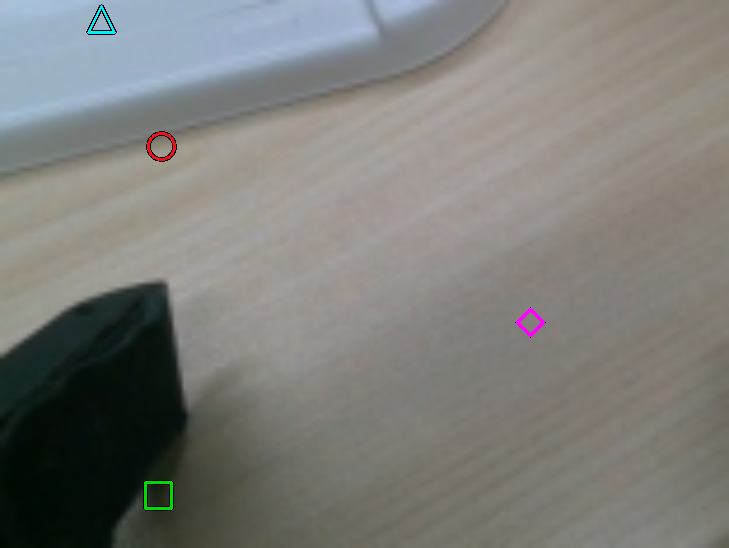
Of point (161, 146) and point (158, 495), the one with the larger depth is point (161, 146).
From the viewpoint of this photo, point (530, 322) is 10.5 centimeters away.
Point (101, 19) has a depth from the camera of 13.2 centimeters.
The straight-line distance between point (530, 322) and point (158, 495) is 6.2 centimeters.
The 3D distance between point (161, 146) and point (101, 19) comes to 2.8 centimeters.
